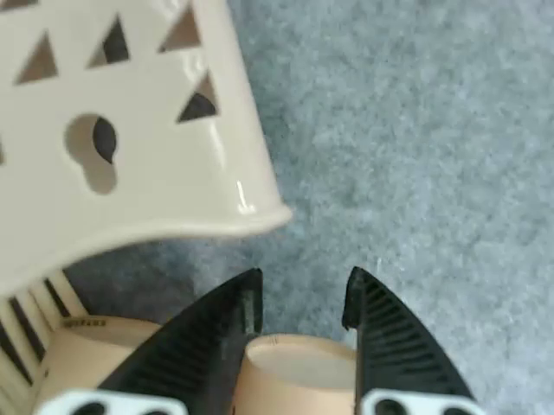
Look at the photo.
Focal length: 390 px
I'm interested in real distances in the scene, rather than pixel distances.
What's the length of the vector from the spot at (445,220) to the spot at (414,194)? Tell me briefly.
Looks like 1.9 centimeters.
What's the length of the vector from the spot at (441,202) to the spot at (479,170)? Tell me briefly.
Looks like 2.2 centimeters.
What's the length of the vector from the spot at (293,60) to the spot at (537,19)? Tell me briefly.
Looks like 10.8 centimeters.
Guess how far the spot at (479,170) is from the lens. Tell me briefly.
17.4 centimeters.
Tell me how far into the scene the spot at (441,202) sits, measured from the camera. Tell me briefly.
Roughly 17.4 centimeters from the viewpoint.
